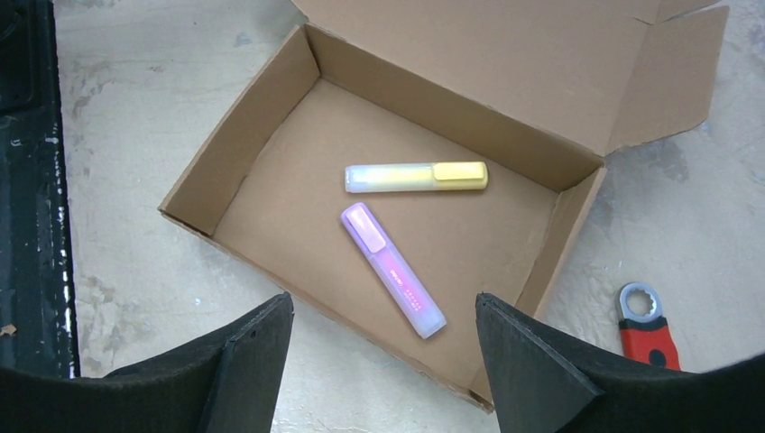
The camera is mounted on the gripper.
Query: In a mirrored, selfie-style preview of this shot, which way from the yellow highlighter at pixel x=431, y=176 is the red-handled wrench at pixel x=646, y=338: right or left?
Result: Left.
Query: Turn the picture a quarter turn counterclockwise: would the yellow highlighter at pixel x=431, y=176 be above or below the red-handled wrench at pixel x=646, y=338?
Result: Below.
